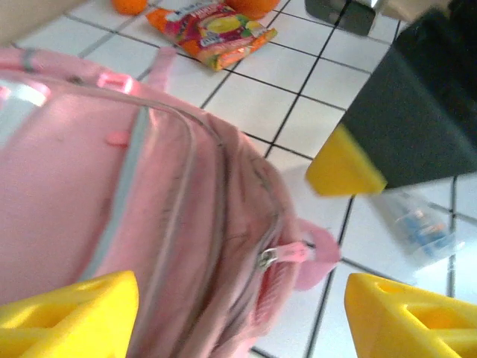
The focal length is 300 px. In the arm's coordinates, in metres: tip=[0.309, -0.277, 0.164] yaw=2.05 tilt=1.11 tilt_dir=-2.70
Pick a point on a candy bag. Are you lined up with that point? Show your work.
Candy bag: pixel (216, 33)
Where the gripper would land, going straight down: (228, 337)
Offset right in the image ≈ -0.025 m
Offset up in the image ≈ 0.379 m
Image right, in the arm's axes = (cos(yaw), sin(yaw)) = (cos(2.05), sin(2.05)) = (-0.461, 0.887)
Image up, in the arm's axes = (-sin(yaw), cos(yaw)) = (-0.887, -0.461)
Move = offset right * image right + offset up * image up = -0.025 * (-0.461, 0.887) + 0.379 * (-0.887, -0.461) = (-0.325, -0.197) m
Target = tip + move = (0.309, -0.277) + (-0.325, -0.197) = (-0.016, -0.474) m
Distance to move = sqrt((-0.325)^2 + (-0.197)^2) = 0.380 m
Lined up (within 0.02 m)? 0.380 >= 0.02, so no
